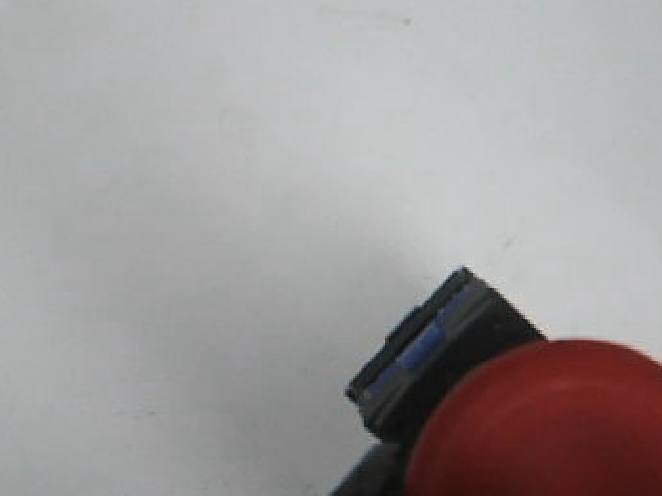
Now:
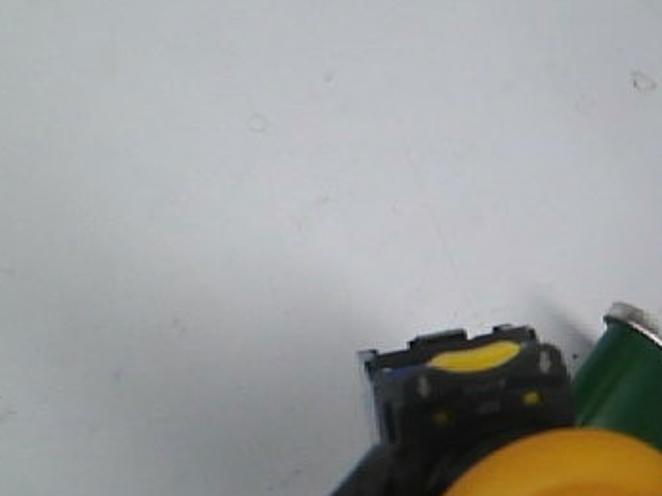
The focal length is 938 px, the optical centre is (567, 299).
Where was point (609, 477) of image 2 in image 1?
moved
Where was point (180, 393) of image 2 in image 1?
out of view
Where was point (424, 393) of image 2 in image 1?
moved
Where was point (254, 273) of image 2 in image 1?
hidden
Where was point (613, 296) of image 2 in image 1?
out of view
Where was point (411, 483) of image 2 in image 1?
on the gripper
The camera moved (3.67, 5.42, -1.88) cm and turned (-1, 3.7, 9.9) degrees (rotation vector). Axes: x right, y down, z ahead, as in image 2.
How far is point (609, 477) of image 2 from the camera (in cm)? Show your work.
In image 1: it moved, so can't triangulate
Depth by eye ≈ 10.7 cm
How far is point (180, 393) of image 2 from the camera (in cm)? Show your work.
In image 1: out of view, so can't triangulate
Depth by eye ≈ 27.2 cm
